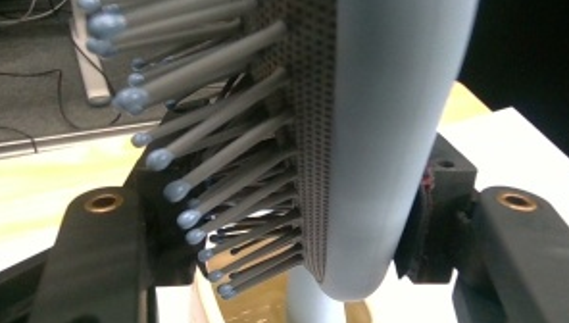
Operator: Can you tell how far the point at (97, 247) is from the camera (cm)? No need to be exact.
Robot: 7
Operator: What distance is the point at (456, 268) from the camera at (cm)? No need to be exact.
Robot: 9
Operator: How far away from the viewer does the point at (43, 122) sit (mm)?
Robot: 1231
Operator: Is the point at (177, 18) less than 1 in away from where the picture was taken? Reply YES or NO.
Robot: NO.
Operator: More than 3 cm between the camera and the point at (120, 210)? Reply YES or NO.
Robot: YES.
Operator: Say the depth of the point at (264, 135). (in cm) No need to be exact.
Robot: 7
